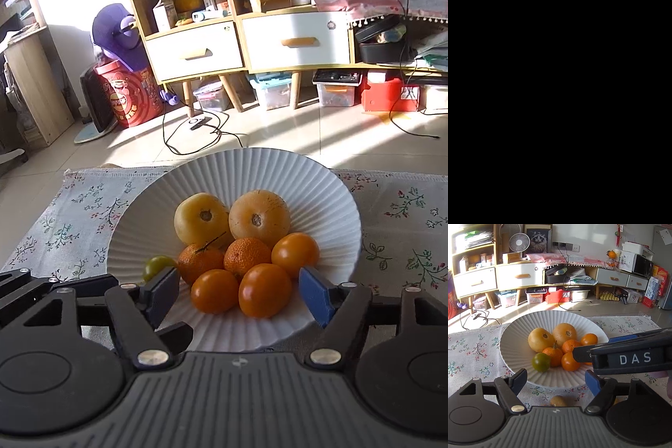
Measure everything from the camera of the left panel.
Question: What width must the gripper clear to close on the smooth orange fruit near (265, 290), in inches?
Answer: 1.3 in

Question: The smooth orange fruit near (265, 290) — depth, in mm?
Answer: 170 mm

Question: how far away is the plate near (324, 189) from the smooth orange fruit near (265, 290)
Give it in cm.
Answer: 11.2 cm

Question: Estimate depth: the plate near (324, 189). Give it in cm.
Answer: 24.2 cm

